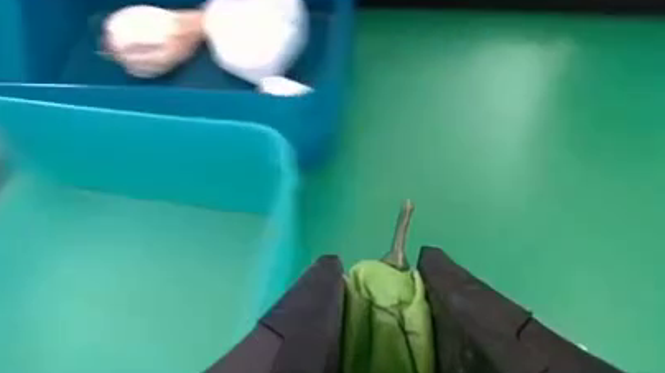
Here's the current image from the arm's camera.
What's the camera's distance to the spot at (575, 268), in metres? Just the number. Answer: 0.232
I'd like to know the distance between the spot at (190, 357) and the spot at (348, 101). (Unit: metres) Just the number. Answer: 0.151
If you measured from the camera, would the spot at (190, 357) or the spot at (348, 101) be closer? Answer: spot at (190, 357)
